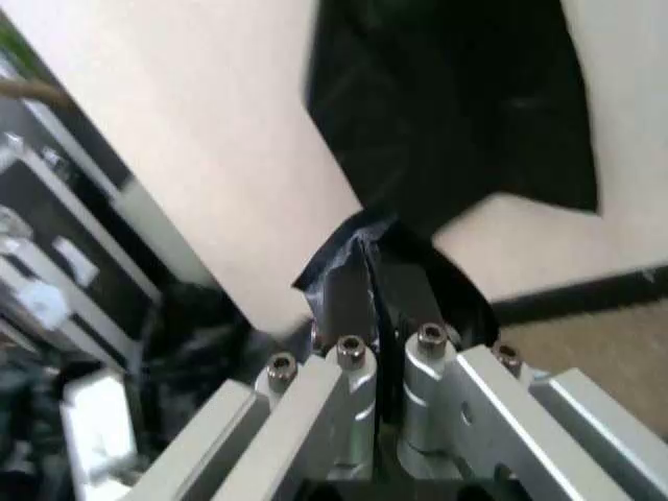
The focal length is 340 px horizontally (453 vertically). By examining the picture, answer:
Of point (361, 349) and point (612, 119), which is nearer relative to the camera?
point (361, 349)

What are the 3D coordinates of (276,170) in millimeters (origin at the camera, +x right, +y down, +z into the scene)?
(-93, -105, 596)

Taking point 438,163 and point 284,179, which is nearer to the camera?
point 438,163

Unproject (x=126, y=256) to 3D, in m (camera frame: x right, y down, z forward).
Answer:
(-0.632, 0.013, 1.057)

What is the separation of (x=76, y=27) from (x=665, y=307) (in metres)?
0.987

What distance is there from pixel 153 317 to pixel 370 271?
107.2cm

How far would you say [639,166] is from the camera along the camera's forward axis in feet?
1.338

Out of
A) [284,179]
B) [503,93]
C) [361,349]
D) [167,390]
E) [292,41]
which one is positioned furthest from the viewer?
[167,390]

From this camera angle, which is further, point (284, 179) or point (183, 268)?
point (183, 268)

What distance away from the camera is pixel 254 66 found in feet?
1.667

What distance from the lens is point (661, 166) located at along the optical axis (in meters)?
0.400

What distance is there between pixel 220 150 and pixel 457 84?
1.356 feet

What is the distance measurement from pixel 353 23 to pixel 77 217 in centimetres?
96.6

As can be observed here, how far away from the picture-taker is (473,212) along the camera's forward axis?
506 mm

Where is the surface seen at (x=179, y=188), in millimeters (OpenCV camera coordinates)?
(-312, -97, 704)

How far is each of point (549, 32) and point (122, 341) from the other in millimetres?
1123

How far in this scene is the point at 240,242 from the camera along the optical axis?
72.8 cm

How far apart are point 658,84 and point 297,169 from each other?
46.3cm

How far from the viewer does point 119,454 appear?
7.36 inches

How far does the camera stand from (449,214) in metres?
0.498

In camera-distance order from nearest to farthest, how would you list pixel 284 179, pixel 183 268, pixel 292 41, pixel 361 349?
pixel 361 349
pixel 292 41
pixel 284 179
pixel 183 268

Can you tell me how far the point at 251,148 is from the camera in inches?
23.23

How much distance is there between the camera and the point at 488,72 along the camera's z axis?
14.31 inches
